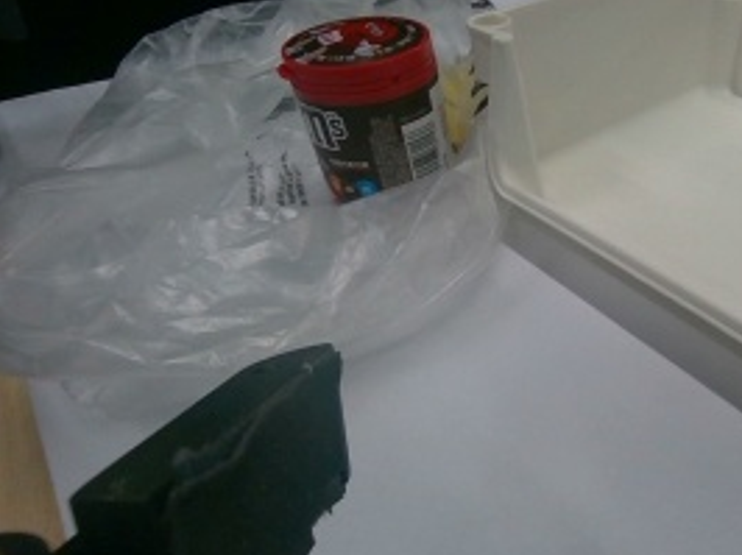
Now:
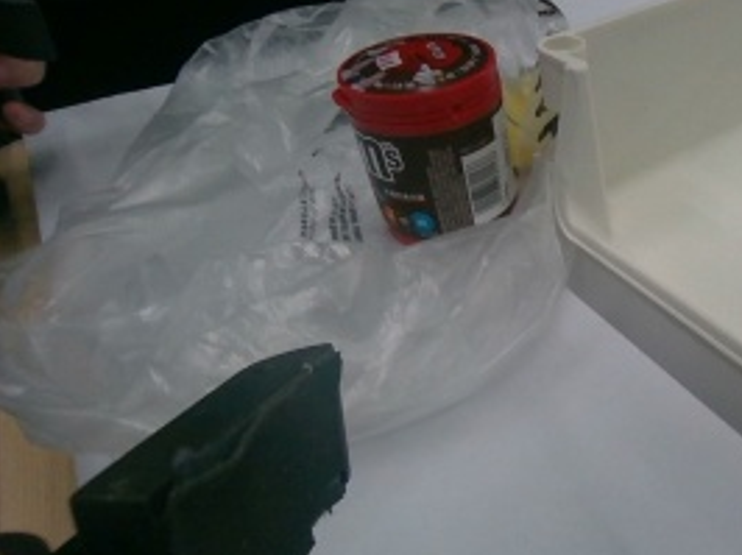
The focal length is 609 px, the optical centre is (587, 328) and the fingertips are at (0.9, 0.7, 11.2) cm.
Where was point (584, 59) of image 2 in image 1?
[510, 33]
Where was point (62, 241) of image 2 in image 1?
[14, 199]
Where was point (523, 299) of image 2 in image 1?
[461, 244]
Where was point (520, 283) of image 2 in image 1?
[458, 228]
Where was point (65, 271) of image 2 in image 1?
[19, 231]
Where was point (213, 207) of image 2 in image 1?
[165, 171]
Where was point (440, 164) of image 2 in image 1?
[381, 132]
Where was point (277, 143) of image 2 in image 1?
[224, 122]
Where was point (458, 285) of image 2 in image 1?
[402, 230]
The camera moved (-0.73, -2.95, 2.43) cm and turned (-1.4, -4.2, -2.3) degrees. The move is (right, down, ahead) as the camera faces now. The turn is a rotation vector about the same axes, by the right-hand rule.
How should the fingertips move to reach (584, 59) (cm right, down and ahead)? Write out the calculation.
Same point in image 1: (510, 33)
Lens distortion: small
Corrected for the turn = (510, 33) rotated by (1.4, 4.2, 2.3) degrees = (567, 14)
Disparity in y = 14 - 59 = -45 px
Pixels from centre = 14 - 328 = -314 px
Depth = (focal length * move down - pixels from centre * move ahead) / disparity = (609 * (-2.95) - (-314) * 2.43) / (-45) = (-1796.55 - (-763.02)) / (-45) = -1033.53 / (-45) = 23.0 cm
Right of the camera = (x - centre x) * depth / focal length = (584 - 587) * 23.0 / 609 = -0.1 cm
Down from the camera = (y - centre y) * depth / focal length = (59 - 328) * 23.0 / 609 = -10.2 cm
Offset = (right, down, depth) - fingertips = (-0.1, -10.2, 23.0) - (0.9, 0.7, 11.2) = (-1.0, -10.9, 11.8) cm
Between the fingers? no
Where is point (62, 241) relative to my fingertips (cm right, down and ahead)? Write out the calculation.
Same point in image 1: (14, 199)
Lens distortion: small
Corrected for the turn = (14, 199) rotated by (1.4, 4.2, 2.3) degrees = (95, 171)
Disparity in y = 171 - 241 = -70 px
Pixels from centre = 171 - 328 = -157 px
Depth = (focal length * move down - pixels from centre * move ahead) / disparity = (609 * (-2.95) - (-157) * 2.43) / (-70) = (-1796.55 - (-381.51)) / (-70) = -1415.04 / (-70) = 20.2 cm
Right of the camera: about -17.6 cm
Down from the camera: about -2.9 cm
Offset = (right, down, depth) - fingertips = (-17.6, -2.9, 20.2) - (0.9, 0.7, 11.2) = (-18.5, -3.6, 9.0) cm
Between the fingers? no
